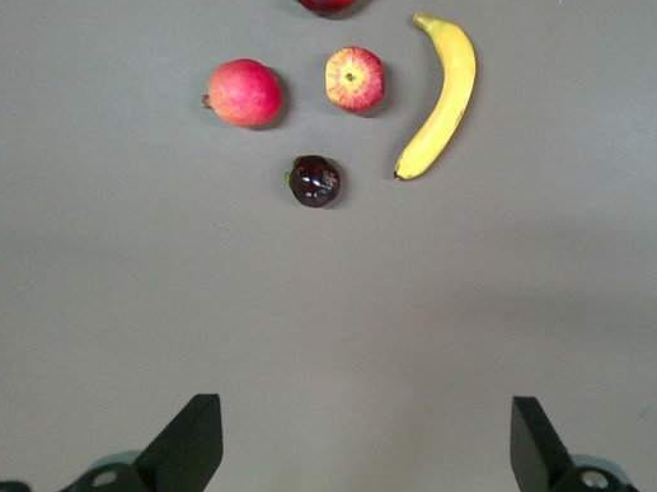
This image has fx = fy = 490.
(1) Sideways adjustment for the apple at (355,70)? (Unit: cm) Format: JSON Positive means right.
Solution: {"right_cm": -3.5}
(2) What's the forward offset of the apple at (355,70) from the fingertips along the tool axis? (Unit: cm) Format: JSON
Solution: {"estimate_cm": 38.3}
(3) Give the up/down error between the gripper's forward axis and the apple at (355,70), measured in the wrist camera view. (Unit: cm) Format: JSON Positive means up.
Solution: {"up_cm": 20.6}
